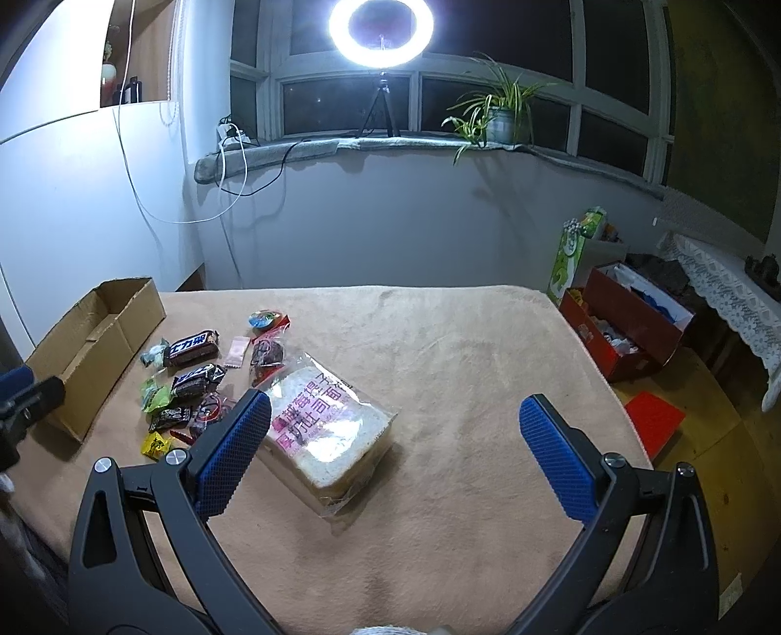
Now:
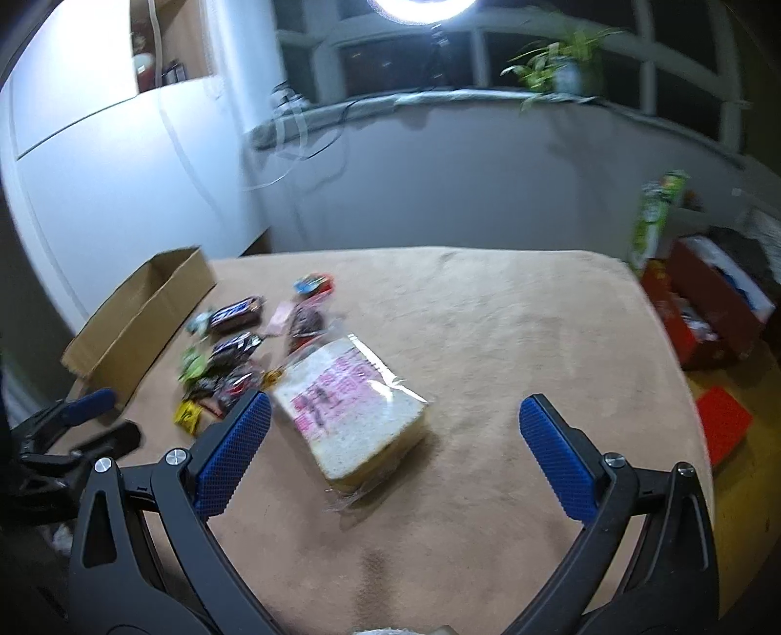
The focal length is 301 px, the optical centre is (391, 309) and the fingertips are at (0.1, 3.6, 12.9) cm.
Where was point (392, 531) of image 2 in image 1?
[381, 530]
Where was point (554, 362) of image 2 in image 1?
[491, 379]
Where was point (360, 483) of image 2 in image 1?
[346, 489]
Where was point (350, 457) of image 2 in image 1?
[335, 467]
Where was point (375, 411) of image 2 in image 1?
[349, 425]
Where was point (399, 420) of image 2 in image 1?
[371, 432]
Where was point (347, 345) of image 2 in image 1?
[314, 372]
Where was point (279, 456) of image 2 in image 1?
[261, 480]
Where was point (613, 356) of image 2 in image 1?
[541, 371]
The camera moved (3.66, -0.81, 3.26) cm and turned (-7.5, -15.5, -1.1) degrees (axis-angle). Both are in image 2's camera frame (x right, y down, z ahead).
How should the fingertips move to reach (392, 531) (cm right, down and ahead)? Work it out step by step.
Match in image 1: (381, 530)
Lens distortion: too large to triangulate
Depth ≈ 15.0 cm
Right of the camera ≈ 0.0 cm
Down from the camera ≈ 13.8 cm
Offset = (right, down, depth) − fingertips = (0.0, 13.8, 15.0) − (0.1, 3.6, 12.9) = (-0.1, 10.2, 2.1) cm
Would closing now pinch that exact spot? no
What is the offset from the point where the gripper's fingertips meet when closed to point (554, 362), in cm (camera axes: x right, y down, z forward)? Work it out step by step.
Match in image 1: (491, 379)
Lens distortion: too large to triangulate
Depth ≈ 22.9 cm
Right of the camera ≈ 14.0 cm
Down from the camera ≈ 4.5 cm
Offset = (right, down, depth) − fingertips = (14.0, 4.5, 22.9) − (0.1, 3.6, 12.9) = (13.9, 0.9, 10.0) cm
Would closing now pinch that exact spot? no
